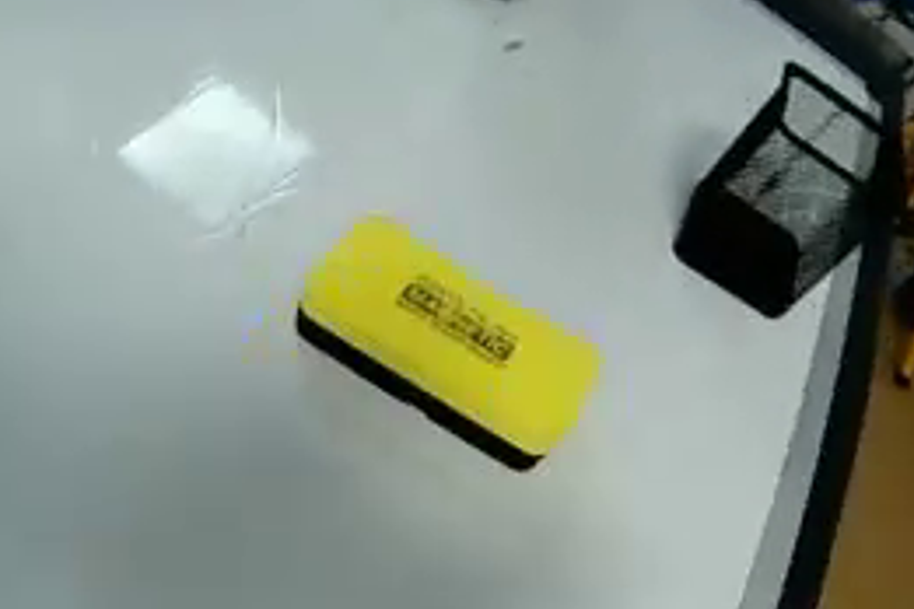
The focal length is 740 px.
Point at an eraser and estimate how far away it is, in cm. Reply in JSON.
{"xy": [446, 341], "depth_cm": 26.1}
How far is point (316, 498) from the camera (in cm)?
24.2
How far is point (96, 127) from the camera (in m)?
0.277
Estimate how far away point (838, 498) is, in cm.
34.2
